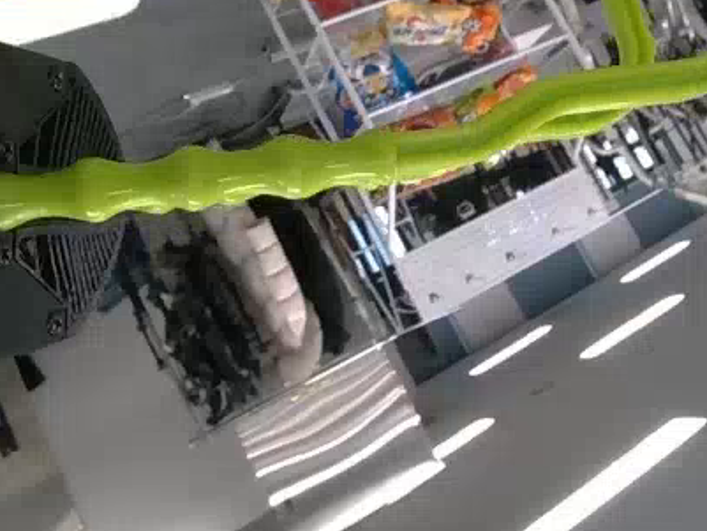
Q: So which is further, the point at column 349, row 406 or the point at column 498, row 27?
A: The point at column 349, row 406.
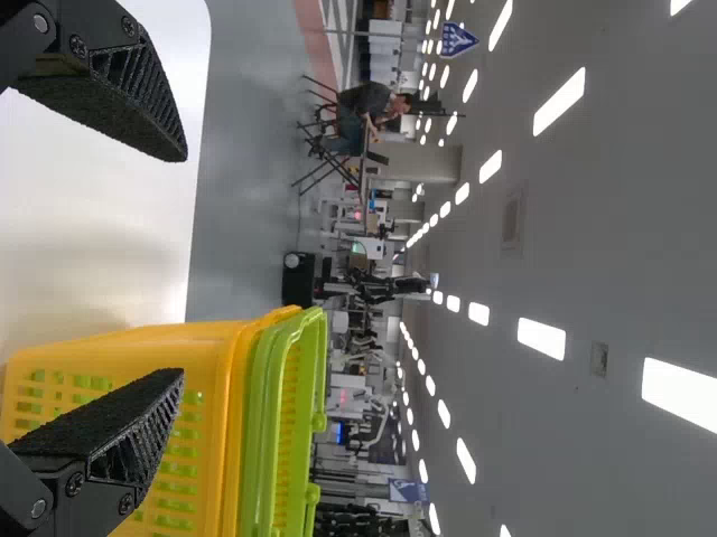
Q: So which is further, the point at column 671, row 291 or the point at column 541, row 132?
A: The point at column 541, row 132.
